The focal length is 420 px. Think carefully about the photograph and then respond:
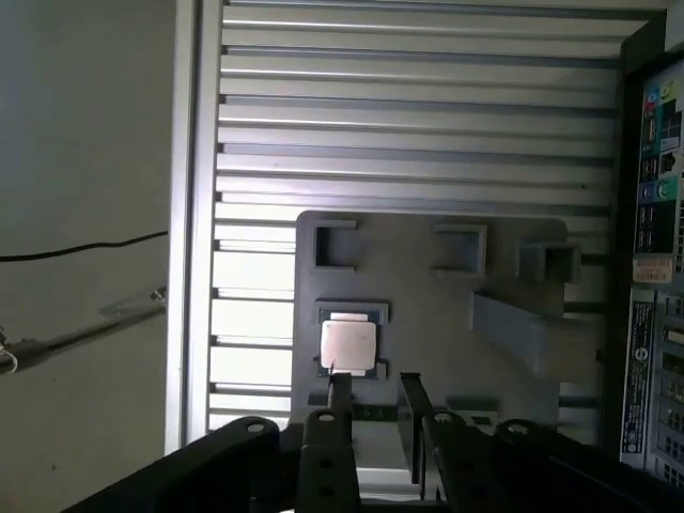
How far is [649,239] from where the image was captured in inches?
12.11

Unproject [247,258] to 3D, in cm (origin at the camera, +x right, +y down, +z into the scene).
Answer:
(-7.8, -0.3, 34.7)

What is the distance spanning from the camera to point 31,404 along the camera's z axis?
1.211m

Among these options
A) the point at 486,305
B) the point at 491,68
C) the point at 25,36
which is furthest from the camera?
the point at 25,36

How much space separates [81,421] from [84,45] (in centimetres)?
107.9

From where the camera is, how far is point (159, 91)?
3.885ft

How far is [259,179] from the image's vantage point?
34.4 cm

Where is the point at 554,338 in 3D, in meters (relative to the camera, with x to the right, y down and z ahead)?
(0.101, 0.037, 0.201)

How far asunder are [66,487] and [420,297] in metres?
1.412

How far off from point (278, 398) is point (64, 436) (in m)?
1.222

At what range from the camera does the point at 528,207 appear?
0.342 m

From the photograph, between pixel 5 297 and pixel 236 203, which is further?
pixel 5 297

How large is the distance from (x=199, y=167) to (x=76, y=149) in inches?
42.86

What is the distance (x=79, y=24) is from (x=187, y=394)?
1.293m

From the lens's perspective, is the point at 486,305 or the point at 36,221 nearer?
the point at 486,305

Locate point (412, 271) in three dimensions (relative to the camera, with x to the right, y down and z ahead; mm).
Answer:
(55, 8, 338)

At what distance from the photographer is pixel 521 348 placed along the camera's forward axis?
233 millimetres

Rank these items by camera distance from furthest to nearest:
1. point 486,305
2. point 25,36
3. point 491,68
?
point 25,36 → point 491,68 → point 486,305

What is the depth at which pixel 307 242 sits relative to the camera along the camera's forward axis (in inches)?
13.26

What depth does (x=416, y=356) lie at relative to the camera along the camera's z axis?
1.119 feet

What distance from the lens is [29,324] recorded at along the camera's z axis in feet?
3.913

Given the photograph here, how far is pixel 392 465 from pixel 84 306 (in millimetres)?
1149

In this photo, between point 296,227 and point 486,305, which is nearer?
point 486,305
